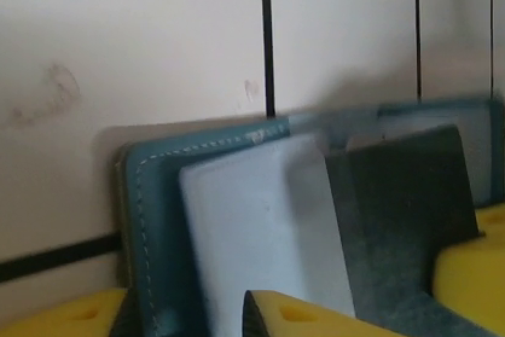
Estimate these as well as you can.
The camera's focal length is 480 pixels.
What is the depth gap between the gripper fingertips and the flat teal-green folding wallet at pixel (x=150, y=232), along the approach direction only? Answer: roughly 0.010 m
If the jaws kept going straight ahead, would they pass within 0.034 m of the flat teal-green folding wallet at pixel (x=150, y=232)? Return a boolean. Answer: true
